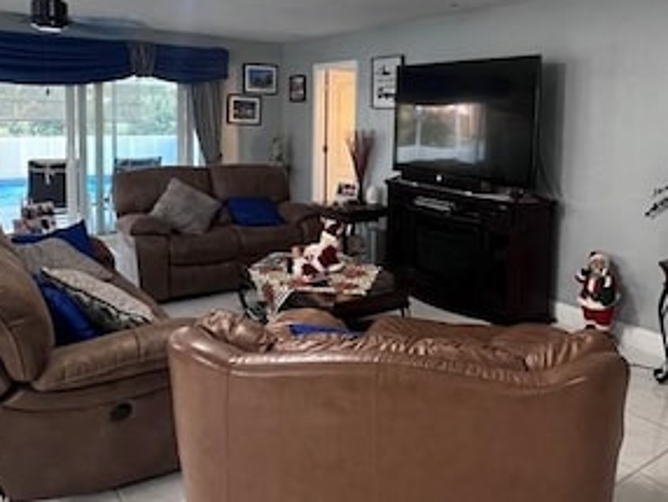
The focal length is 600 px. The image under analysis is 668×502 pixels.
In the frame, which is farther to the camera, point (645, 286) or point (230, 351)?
point (645, 286)

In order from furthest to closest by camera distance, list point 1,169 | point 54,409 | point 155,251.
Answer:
point 1,169
point 155,251
point 54,409

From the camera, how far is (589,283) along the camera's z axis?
3659 millimetres

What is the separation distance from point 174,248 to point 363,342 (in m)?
3.49

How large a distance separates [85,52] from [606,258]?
539 centimetres

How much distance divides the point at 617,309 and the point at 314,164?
4.08 meters

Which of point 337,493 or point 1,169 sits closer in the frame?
point 337,493

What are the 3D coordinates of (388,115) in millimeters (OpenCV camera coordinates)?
(563, -1338, 5680)

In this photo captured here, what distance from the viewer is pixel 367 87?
5.88 m

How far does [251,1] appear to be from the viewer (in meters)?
4.65

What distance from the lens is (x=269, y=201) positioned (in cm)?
571

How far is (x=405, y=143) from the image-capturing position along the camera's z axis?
5.06 meters

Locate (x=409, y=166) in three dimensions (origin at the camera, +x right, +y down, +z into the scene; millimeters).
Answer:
(671, -736, 4989)

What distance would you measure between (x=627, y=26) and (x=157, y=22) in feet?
14.8

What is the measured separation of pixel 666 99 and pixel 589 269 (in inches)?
45.6

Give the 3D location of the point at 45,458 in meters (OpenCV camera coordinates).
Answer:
(-0.97, 0.69, 2.41)

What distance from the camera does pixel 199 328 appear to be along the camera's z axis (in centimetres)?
170

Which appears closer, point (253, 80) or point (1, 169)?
point (253, 80)

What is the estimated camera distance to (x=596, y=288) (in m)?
3.63

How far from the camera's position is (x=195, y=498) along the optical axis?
177cm

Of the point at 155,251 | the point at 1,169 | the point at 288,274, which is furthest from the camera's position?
the point at 1,169

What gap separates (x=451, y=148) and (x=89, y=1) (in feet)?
10.3

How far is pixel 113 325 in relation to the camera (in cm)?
265
